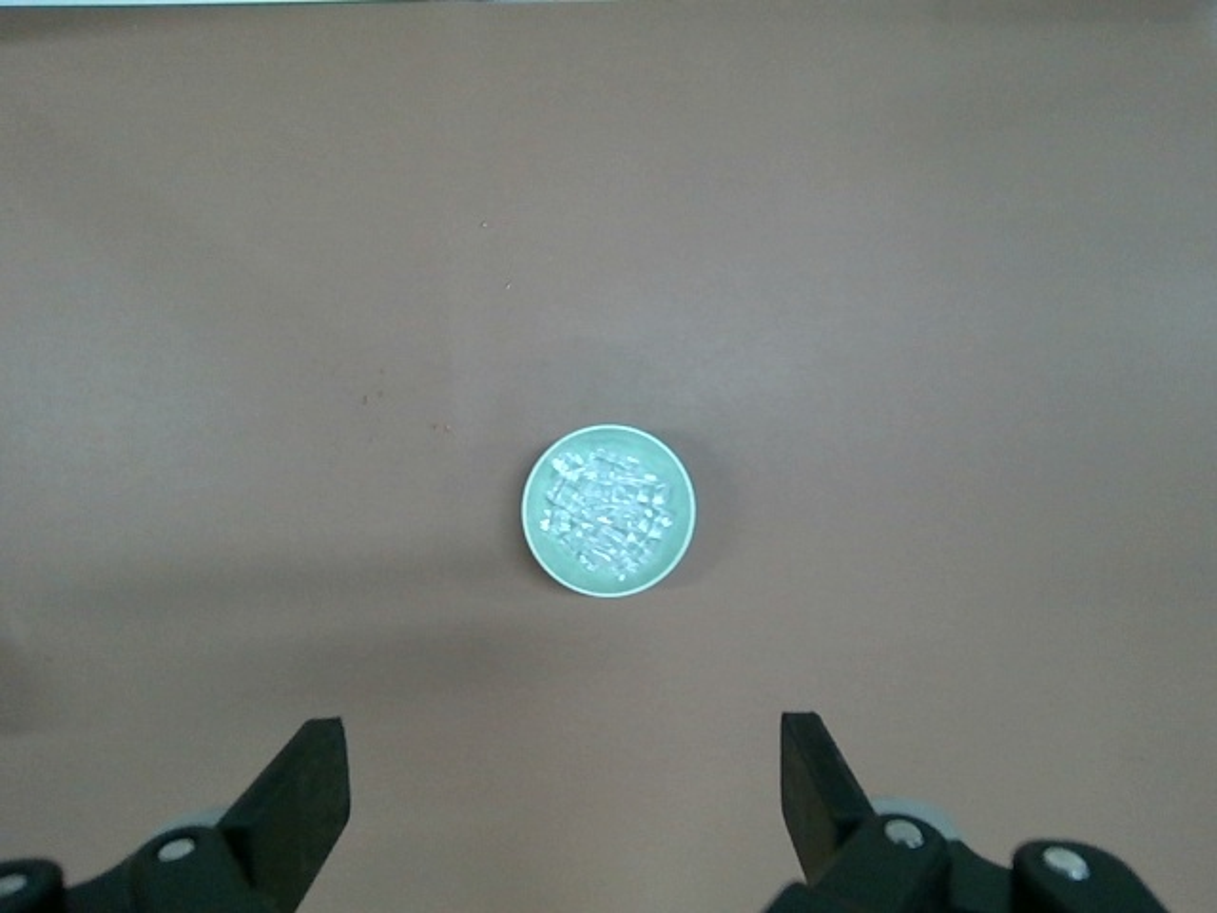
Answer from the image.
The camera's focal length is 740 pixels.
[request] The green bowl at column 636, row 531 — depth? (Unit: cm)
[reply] 60.0
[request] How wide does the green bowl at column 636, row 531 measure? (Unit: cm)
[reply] 13.7
